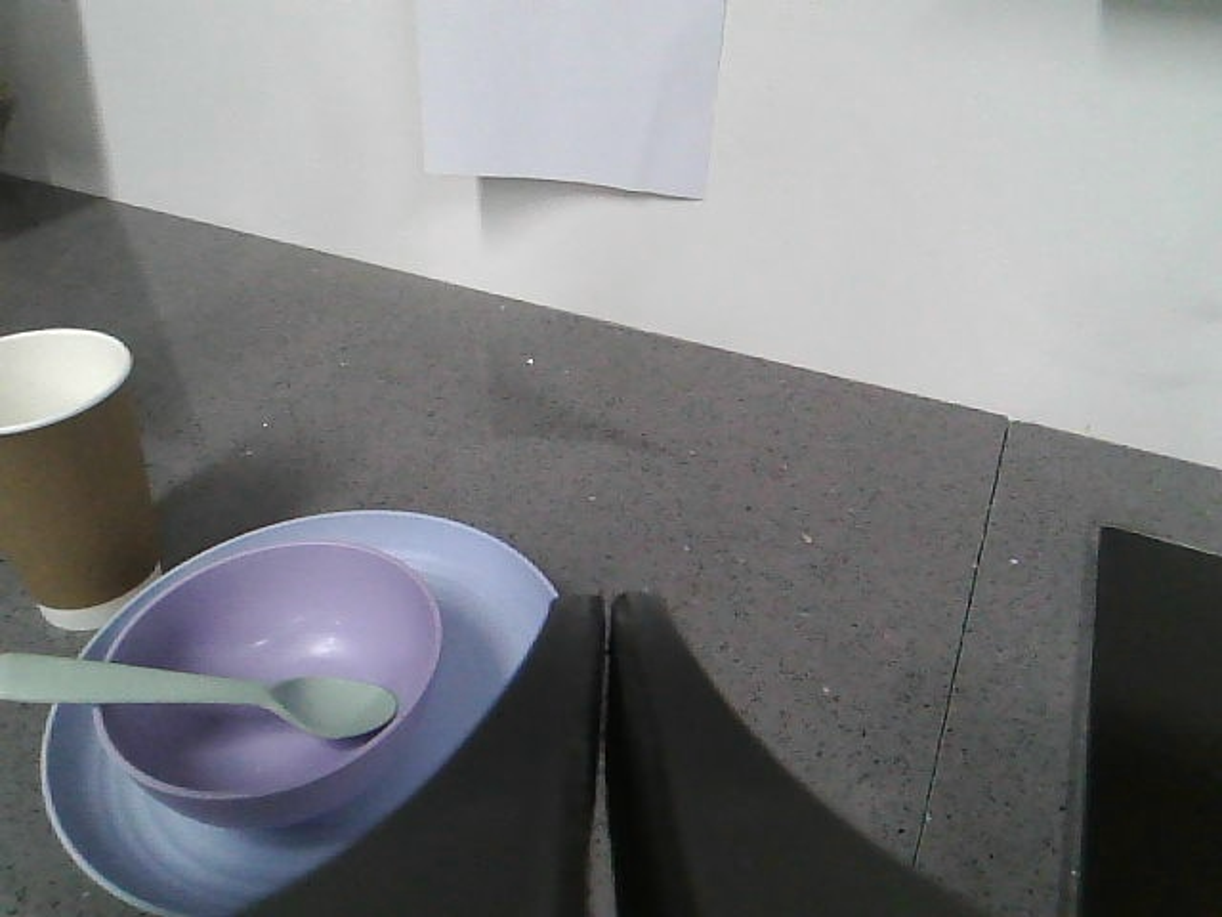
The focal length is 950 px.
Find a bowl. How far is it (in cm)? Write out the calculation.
Position in the image: (277, 612)
Opposite edges: (196, 817), (327, 543)
Span in the image = sqrt((327 - 196)^2 + (817 - 543)^2) = 304 px
True span ≈ 12.9 cm
Depth = focal length * true span / span in the image = 950 * 12.9 / 304 = 40.3 cm
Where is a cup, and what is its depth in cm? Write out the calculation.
Position in the image: (79, 524)
Opposite edges: (80, 329), (80, 629)
Span in the image = 629 - 329 = 300 px
True span ≈ 14.4 cm
Depth = focal length * true span / span in the image = 950 * 14.4 / 300 = 45.6 cm
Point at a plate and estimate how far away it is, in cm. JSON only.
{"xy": [172, 864], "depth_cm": 35.4}
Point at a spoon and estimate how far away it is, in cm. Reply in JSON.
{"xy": [333, 707], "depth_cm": 40.2}
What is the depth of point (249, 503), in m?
0.548
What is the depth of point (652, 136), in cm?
64.3
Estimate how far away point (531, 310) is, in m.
0.758
